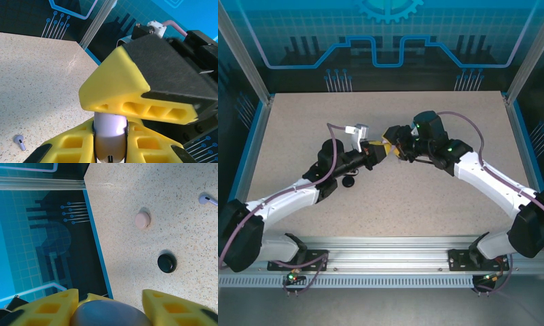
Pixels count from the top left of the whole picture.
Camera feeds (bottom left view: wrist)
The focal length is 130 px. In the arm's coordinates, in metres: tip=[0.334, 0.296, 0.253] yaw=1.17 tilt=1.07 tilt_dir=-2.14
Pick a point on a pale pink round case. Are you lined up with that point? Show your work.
Pale pink round case: at (142, 220)
Where the gripper would land if lowered straight down: (111, 295)
Gap right in the image ≈ -0.212 m, ignoring height (the point only appears right of the landing spot because of the viewpoint)
Gap up in the image ≈ 0.016 m
Image right, in the arm's axes = (cos(yaw), sin(yaw)) = (cos(1.17), sin(1.17)) = (0.390, 0.921)
Image up, in the arm's axes = (-sin(yaw), cos(yaw)) = (-0.921, 0.390)
Move = gap right × image right + gap up × image up = -0.212 × (0.390, 0.921) + 0.016 × (-0.921, 0.390) = (-0.097, -0.189) m
New position = tip + move = (0.334, 0.296) + (-0.097, -0.189) = (0.237, 0.107) m
Distance to move = √((-0.097)² + (-0.189)²) = 0.212 m
Lined up (within 0.02 m)? 0.212 ≥ 0.02, so no
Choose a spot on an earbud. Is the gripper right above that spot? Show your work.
Earbud: at (207, 199)
Where the gripper would land if lowered straight down: (111, 295)
Gap right in the image ≈ -0.062 m, ignoring height (the point only appears right of the landing spot because of the viewpoint)
Gap up in the image ≈ 0.066 m
Image right, in the arm's axes = (cos(yaw), sin(yaw)) = (cos(1.17), sin(1.17)) = (0.390, 0.921)
Image up, in the arm's axes = (-sin(yaw), cos(yaw)) = (-0.921, 0.390)
Move = gap right × image right + gap up × image up = -0.062 × (0.390, 0.921) + 0.066 × (-0.921, 0.390) = (-0.085, -0.031) m
New position = tip + move = (0.334, 0.296) + (-0.085, -0.031) = (0.249, 0.265) m
Distance to move = √((-0.085)² + (-0.031)²) = 0.090 m
Lined up (within 0.02 m)? 0.090 ≥ 0.02, so no
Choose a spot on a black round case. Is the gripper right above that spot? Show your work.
Black round case: at (167, 263)
Where the gripper would land if lowered straight down: (111, 295)
Gap right in the image ≈ -0.121 m, ignoring height (the point only appears right of the landing spot because of the viewpoint)
Gap up in the image ≈ -0.077 m, ignoring height (the point only appears above the landing spot because of the viewpoint)
Image right, in the arm's axes = (cos(yaw), sin(yaw)) = (cos(1.17), sin(1.17)) = (0.390, 0.921)
Image up, in the arm's axes = (-sin(yaw), cos(yaw)) = (-0.921, 0.390)
Move = gap right × image right + gap up × image up = -0.121 × (0.390, 0.921) + (-0.077) × (-0.921, 0.390) = (0.024, -0.141) m
New position = tip + move = (0.334, 0.296) + (0.024, -0.141) = (0.358, 0.155) m
Distance to move = √(0.024² + (-0.141)²) = 0.143 m
Lined up (within 0.02 m)? 0.143 ≥ 0.02, so no
